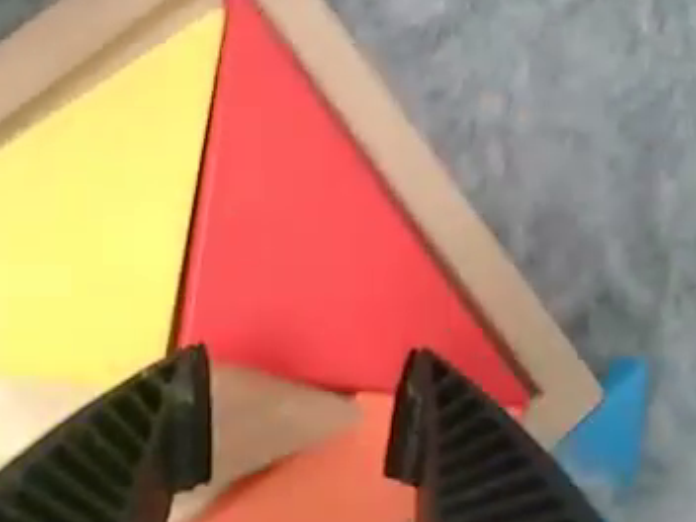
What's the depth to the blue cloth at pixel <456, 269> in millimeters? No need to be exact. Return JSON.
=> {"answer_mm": null}
